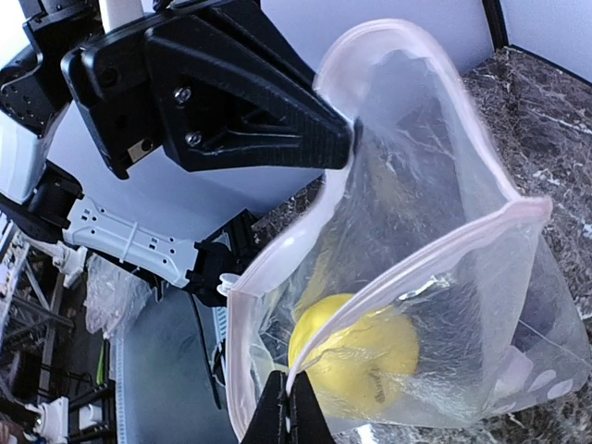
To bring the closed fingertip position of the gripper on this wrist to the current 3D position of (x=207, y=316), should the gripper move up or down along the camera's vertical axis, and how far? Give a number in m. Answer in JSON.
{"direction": "down", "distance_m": 0.132}

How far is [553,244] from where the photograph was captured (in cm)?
30.5

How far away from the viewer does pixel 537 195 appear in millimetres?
347

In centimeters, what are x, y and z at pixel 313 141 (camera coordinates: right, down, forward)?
(0.8, -2.5, 9.7)

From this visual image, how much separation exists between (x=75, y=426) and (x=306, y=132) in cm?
100.3

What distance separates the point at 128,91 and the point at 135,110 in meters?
0.011

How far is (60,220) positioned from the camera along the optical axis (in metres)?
0.345

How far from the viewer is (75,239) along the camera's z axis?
14.19 inches

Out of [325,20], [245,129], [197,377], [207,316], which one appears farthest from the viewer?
[207,316]

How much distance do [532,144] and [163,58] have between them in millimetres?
519

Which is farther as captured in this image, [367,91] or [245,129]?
[245,129]

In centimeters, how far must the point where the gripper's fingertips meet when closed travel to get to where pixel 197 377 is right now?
51.1

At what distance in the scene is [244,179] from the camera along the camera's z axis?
0.649 m

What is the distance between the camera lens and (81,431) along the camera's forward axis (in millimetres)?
592

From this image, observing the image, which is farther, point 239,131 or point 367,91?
point 239,131

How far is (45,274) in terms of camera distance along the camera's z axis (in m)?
3.011

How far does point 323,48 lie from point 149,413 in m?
0.781

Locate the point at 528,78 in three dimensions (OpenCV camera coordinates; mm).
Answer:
(458, -273, 436)

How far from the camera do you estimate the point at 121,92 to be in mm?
97

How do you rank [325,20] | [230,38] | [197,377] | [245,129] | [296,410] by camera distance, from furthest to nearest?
[197,377], [325,20], [245,129], [230,38], [296,410]

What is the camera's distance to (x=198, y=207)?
2.204 feet

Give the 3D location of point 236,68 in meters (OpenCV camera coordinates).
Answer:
(-0.016, -0.048, 0.091)

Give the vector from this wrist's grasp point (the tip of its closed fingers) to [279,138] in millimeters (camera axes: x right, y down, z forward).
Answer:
(-3, -81, 15)

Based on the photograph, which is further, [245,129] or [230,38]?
[245,129]

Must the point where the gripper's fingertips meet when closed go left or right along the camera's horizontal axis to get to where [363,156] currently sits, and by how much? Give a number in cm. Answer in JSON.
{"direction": "right", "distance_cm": 2.6}

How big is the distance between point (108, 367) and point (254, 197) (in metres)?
0.602

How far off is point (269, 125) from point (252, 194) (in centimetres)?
56.2
